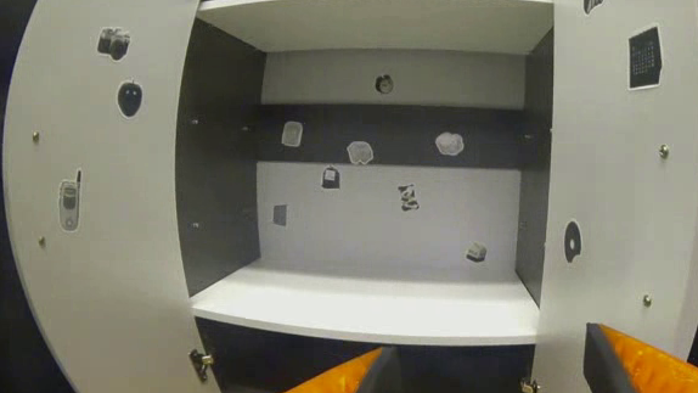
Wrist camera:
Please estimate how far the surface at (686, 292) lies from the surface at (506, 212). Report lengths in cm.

~51.4 cm

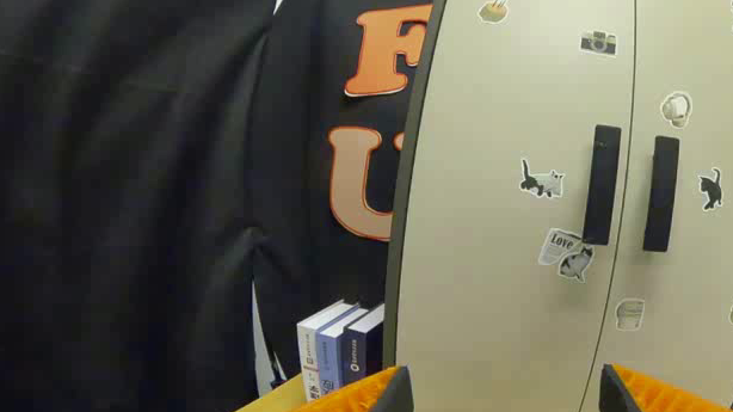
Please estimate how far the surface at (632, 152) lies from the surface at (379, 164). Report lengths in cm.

~71.4 cm

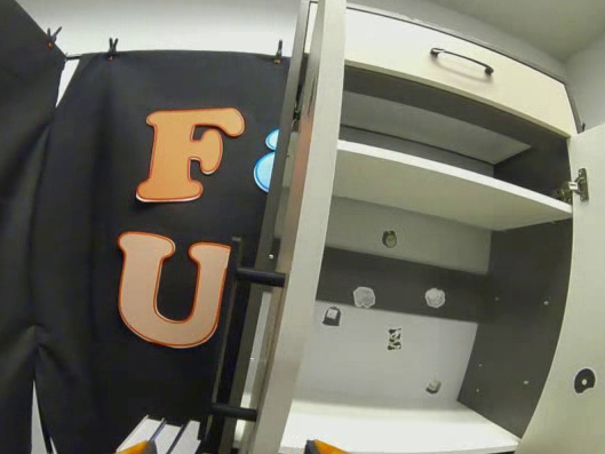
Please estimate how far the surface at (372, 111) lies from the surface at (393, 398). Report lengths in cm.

~63.2 cm

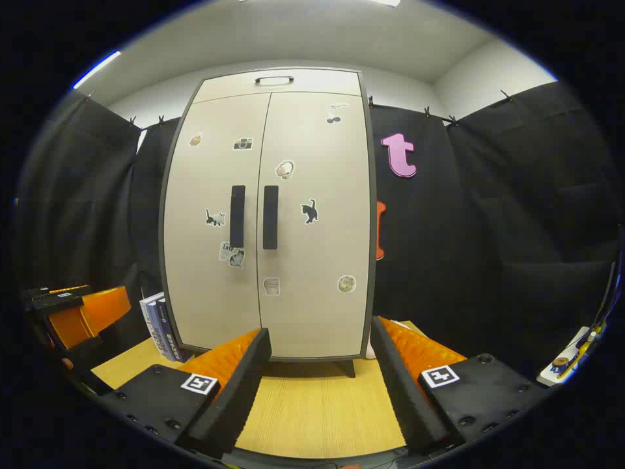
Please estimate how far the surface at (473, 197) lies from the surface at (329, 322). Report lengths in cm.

~95.2 cm

